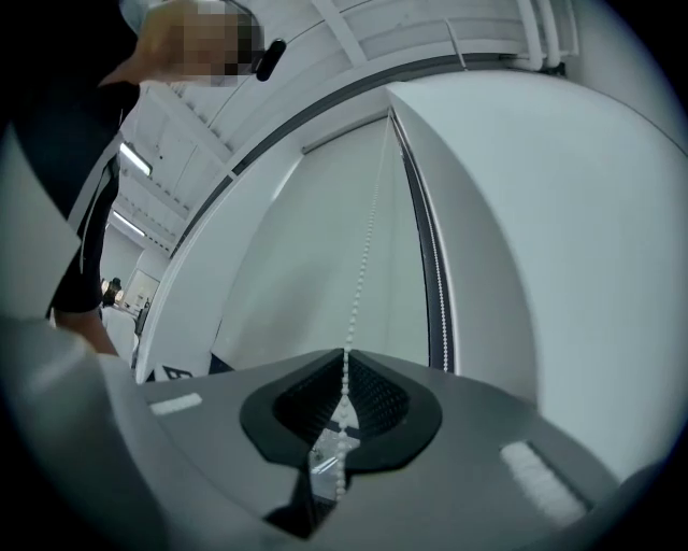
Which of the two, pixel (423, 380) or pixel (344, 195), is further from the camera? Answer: pixel (344, 195)
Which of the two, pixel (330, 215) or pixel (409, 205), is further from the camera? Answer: pixel (330, 215)
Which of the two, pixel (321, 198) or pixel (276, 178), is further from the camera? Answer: pixel (276, 178)
